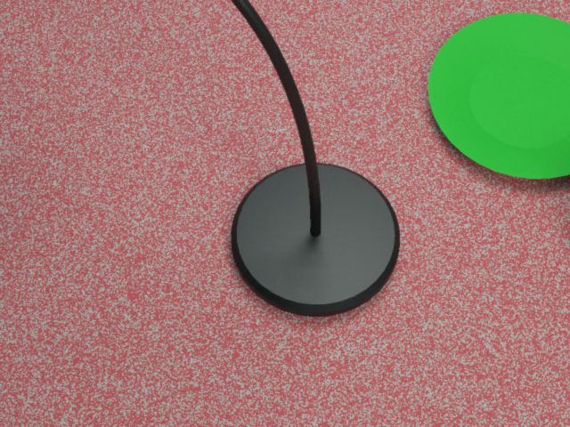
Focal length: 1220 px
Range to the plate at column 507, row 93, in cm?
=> 107.5
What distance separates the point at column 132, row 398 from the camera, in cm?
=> 94.3
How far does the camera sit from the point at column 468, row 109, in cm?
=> 106.4
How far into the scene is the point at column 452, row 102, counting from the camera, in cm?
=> 106.1
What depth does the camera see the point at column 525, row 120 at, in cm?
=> 106.1
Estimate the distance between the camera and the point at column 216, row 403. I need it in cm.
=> 94.1
